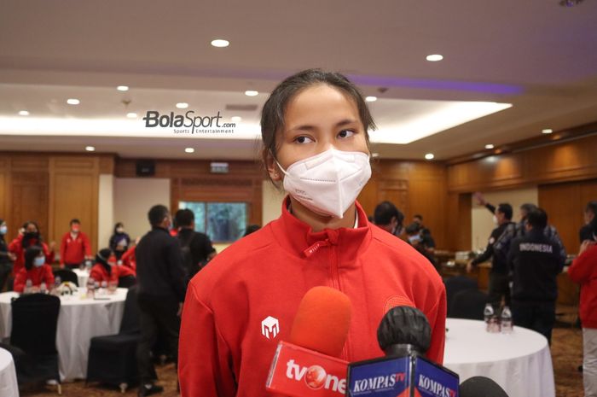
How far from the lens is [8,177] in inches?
527

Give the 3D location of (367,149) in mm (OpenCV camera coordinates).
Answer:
(135, -96, 1175)

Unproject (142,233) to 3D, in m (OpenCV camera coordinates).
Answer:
(-3.78, 0.85, 14.52)

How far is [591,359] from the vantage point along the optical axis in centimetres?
504

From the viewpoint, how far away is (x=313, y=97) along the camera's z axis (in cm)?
112

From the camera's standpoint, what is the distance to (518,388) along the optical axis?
11.0 ft

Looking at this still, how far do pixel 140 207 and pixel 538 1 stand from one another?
1152 cm

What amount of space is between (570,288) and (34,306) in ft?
29.5

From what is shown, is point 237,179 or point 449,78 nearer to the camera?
point 449,78

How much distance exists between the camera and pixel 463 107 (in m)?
9.87

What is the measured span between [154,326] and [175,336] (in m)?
0.23

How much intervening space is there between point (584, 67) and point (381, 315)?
6.44m

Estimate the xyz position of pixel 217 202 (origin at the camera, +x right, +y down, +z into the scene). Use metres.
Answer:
(-2.02, 0.11, 14.82)

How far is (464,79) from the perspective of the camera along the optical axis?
7188 mm

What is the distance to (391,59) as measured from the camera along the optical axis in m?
6.27

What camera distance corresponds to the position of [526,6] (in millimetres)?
4742

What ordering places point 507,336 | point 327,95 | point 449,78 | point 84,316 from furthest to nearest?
point 449,78 → point 84,316 → point 507,336 → point 327,95

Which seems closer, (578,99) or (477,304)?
(477,304)

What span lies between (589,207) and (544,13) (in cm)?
190

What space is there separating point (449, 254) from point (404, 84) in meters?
7.42

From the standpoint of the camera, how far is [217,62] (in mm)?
6414

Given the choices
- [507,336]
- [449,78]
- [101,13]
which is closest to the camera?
[507,336]
